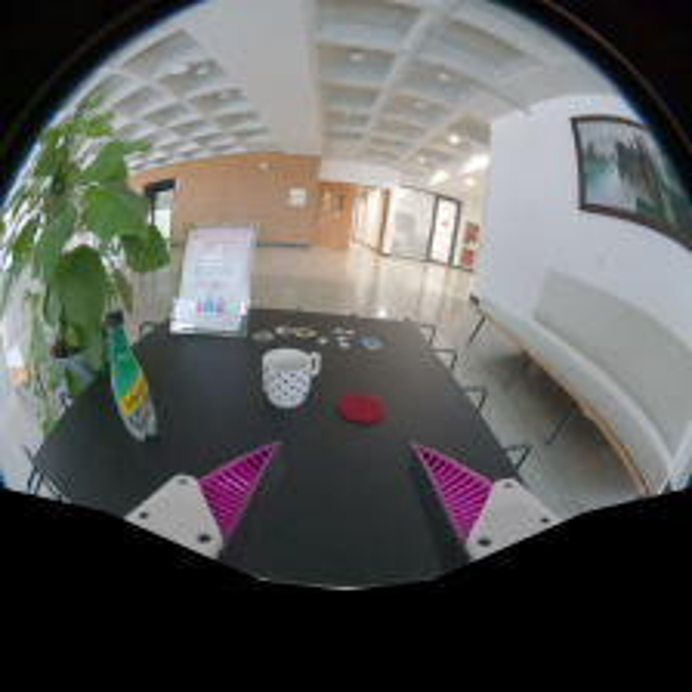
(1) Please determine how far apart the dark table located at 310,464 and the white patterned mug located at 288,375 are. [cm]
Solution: Approx. 15.3 cm.
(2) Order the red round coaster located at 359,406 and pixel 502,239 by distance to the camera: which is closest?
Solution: The red round coaster located at 359,406.
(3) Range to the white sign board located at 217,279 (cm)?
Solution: Approx. 69.7 cm.
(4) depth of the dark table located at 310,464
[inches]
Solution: Approx. 14.6 in.
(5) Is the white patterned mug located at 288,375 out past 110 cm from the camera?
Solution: No.
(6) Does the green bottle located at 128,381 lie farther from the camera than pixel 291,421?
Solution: No.
